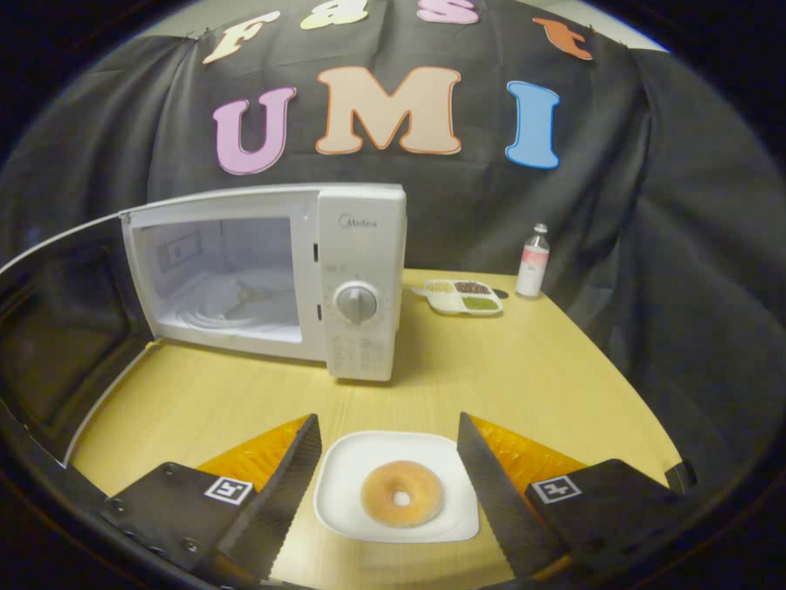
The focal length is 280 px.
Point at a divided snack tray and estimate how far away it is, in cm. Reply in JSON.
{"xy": [465, 297], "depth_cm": 56.6}
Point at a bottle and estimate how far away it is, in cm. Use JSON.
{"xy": [532, 262], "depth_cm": 56.1}
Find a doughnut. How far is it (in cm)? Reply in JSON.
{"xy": [401, 494], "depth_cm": 19.3}
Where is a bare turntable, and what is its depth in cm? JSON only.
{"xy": [225, 301], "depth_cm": 40.2}
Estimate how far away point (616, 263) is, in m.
0.654
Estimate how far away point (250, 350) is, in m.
0.359
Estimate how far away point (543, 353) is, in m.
0.411
